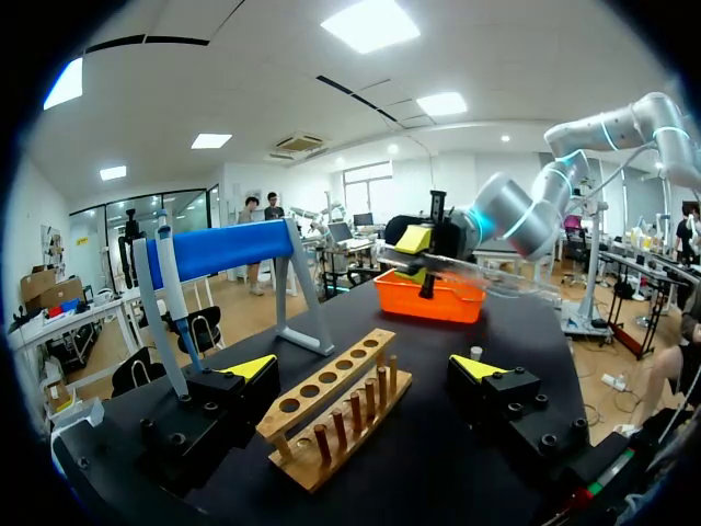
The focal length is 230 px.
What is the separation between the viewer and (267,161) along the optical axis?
4.64 metres

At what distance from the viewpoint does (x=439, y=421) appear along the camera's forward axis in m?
0.25

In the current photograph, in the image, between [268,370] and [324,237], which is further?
[324,237]

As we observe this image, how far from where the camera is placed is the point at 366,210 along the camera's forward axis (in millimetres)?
6178

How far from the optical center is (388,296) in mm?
614

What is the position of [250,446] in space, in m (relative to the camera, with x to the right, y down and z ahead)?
(-0.143, 0.221, 0.212)

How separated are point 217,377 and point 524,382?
133mm

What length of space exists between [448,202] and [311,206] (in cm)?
345.4

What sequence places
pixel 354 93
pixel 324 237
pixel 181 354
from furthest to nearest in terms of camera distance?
pixel 324 237 > pixel 354 93 > pixel 181 354

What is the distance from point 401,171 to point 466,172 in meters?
1.63

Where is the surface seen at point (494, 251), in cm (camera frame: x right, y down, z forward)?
(107.1, -18.5, 166.2)

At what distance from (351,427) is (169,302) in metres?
0.27

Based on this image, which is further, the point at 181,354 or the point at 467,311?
the point at 181,354

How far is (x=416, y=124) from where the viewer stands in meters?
3.29

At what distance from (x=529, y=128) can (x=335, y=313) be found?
428.2cm

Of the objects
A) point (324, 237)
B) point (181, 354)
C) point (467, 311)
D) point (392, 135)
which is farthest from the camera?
point (392, 135)

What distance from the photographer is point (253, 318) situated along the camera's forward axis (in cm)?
252.7

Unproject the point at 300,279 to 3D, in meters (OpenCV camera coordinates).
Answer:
(-0.116, 0.011, 0.431)

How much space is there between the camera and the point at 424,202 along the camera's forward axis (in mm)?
5260

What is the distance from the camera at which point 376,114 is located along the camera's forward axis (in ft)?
9.59

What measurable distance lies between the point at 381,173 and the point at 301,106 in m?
3.51

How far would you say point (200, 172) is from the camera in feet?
13.34

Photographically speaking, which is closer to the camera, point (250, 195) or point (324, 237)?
point (324, 237)
